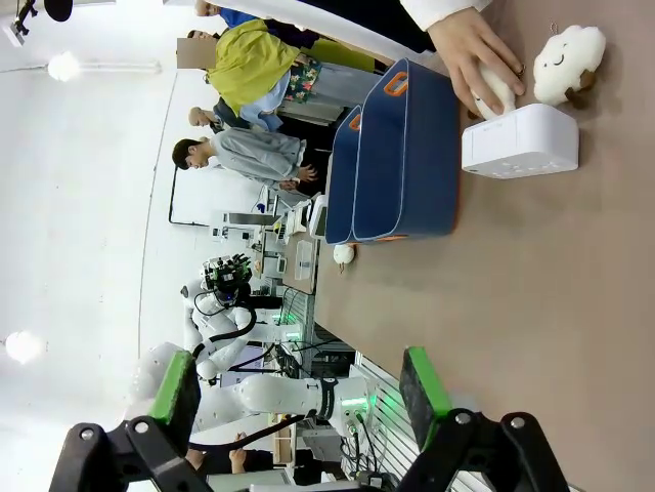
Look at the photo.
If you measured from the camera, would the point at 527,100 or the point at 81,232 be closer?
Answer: point at 527,100
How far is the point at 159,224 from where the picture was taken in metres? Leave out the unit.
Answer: 4.73
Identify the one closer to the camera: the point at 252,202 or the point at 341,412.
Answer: point at 341,412
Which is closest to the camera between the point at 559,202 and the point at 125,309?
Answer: point at 559,202
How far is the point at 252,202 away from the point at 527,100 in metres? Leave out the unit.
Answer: 4.99
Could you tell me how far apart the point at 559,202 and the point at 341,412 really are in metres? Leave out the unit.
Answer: 0.92
